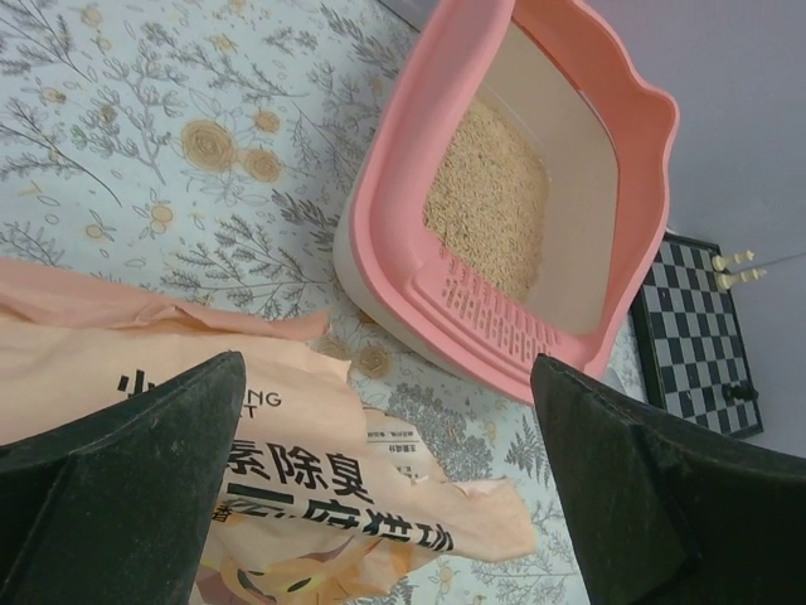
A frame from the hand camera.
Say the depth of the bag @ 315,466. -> 208 mm
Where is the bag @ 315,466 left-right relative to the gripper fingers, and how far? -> left 31 mm
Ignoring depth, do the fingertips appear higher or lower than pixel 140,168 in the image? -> lower
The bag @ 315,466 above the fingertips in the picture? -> no
